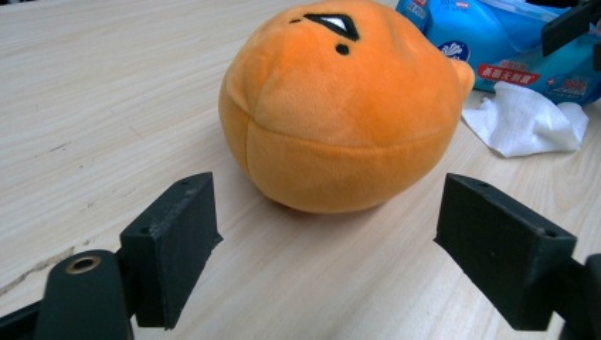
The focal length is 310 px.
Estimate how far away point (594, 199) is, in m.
0.232
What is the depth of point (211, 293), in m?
0.152
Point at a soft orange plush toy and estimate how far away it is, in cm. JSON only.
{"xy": [343, 95], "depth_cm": 12.4}
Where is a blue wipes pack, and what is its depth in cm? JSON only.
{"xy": [482, 31], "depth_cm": 28.3}
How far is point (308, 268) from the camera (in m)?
0.167
